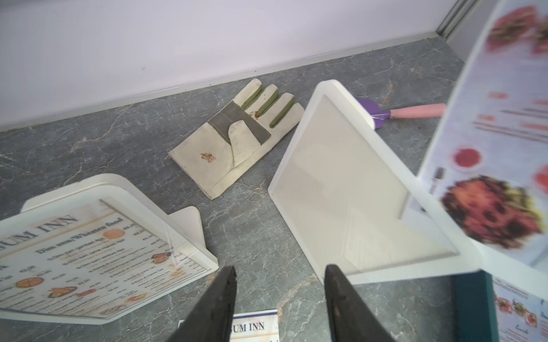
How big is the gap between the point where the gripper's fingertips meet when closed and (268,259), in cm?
22.9

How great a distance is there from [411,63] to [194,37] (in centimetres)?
52.0

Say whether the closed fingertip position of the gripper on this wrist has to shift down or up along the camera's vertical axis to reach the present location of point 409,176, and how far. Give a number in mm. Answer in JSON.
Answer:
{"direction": "up", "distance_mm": 45}

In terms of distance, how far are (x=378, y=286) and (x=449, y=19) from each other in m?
0.70

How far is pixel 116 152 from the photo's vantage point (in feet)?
1.23

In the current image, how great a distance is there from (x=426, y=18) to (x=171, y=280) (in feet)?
2.65

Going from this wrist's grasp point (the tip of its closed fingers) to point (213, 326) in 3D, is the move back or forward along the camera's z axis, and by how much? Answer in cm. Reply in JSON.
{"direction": "back", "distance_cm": 2.9}

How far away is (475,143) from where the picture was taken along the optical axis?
10.7cm

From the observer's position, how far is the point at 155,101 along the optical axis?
0.42 m

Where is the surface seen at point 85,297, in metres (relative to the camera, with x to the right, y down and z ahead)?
(-0.204, 0.129, 0.205)

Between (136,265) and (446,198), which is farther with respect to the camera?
(136,265)

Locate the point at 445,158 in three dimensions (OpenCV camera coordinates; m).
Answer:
(0.107, -0.006, 0.121)

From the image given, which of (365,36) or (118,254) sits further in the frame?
(365,36)

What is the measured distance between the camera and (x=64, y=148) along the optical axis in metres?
0.37

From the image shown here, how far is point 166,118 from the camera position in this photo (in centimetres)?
40.6

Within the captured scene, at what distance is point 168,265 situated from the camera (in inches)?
9.03

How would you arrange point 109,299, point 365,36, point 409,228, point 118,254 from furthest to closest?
point 365,36 → point 109,299 → point 118,254 → point 409,228

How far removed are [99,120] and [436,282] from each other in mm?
680

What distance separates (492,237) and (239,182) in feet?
1.02

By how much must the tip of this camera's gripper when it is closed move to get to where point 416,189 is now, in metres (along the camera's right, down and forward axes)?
(0.098, -0.037, 0.039)

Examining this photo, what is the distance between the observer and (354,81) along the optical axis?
1.511ft

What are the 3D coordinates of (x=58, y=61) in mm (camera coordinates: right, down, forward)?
(-394, -181, 347)

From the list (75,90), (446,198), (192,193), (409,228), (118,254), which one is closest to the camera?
(446,198)

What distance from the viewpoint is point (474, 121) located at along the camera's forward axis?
0.11 meters

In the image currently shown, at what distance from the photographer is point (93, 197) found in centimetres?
13.1

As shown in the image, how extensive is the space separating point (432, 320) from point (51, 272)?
45.4 centimetres

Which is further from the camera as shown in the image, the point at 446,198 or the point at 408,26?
the point at 408,26
